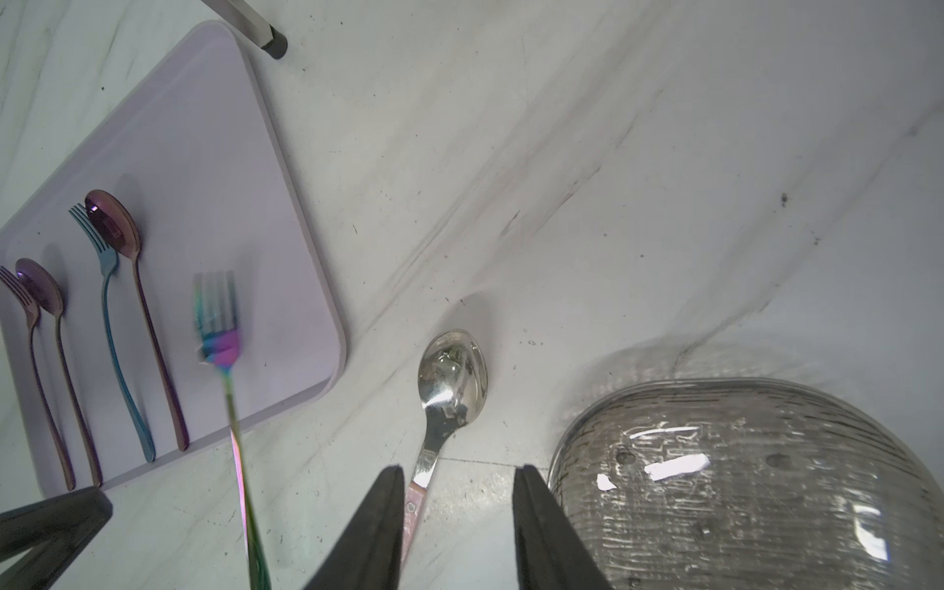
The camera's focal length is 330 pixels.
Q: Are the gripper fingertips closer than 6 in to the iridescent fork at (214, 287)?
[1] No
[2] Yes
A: 1
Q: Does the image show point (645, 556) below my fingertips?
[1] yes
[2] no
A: 1
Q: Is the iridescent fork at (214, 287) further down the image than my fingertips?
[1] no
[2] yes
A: 1
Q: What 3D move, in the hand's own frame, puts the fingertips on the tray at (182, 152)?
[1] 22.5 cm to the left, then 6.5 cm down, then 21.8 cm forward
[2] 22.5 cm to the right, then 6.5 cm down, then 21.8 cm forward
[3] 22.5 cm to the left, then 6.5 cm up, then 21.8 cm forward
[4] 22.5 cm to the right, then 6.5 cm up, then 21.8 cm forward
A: 3
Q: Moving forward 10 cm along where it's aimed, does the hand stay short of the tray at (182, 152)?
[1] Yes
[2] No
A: 1
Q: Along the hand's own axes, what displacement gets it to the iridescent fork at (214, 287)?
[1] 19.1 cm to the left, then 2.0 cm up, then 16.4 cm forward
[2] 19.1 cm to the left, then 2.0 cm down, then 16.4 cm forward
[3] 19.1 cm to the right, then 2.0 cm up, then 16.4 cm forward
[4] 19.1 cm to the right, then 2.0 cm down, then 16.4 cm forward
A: 2
